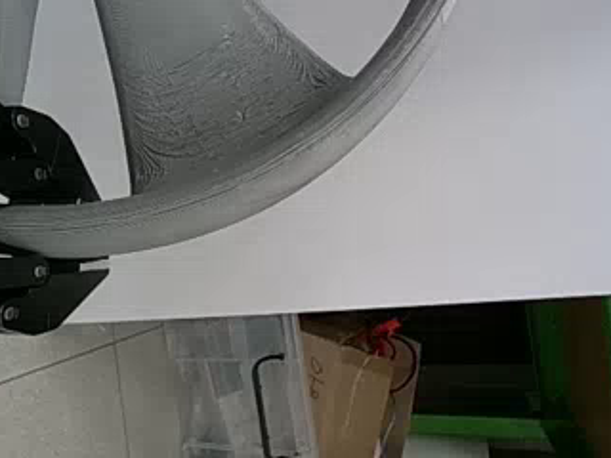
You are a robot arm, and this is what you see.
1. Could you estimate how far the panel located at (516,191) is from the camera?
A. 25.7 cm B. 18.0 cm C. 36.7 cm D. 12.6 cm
C
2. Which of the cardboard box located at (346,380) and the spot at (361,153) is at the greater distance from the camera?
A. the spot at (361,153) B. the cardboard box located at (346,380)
B
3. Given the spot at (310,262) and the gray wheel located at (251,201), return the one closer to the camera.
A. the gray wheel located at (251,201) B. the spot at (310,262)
A
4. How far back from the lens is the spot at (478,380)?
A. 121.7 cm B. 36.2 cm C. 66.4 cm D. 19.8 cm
A
